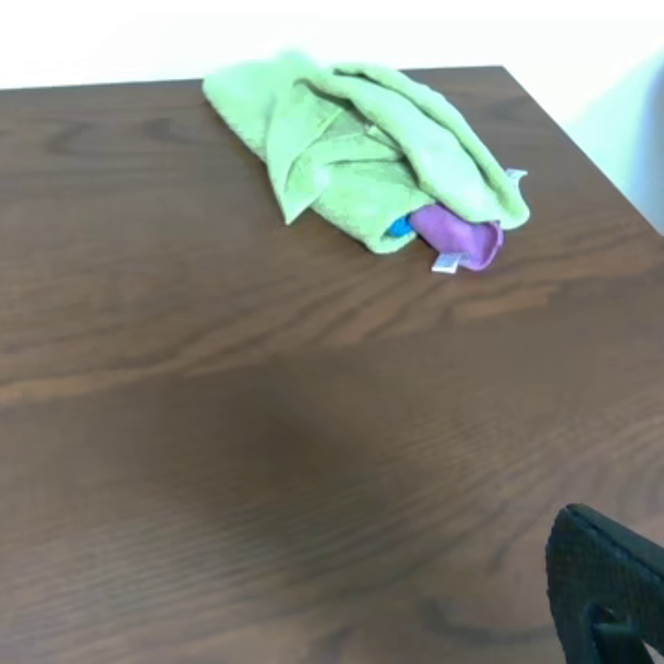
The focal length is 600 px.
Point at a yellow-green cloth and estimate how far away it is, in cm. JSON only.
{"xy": [362, 139], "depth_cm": 49.3}
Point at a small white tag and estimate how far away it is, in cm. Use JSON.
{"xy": [449, 260], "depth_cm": 49.5}
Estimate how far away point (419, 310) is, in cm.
48.0
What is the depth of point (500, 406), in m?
0.437
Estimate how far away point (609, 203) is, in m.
0.601
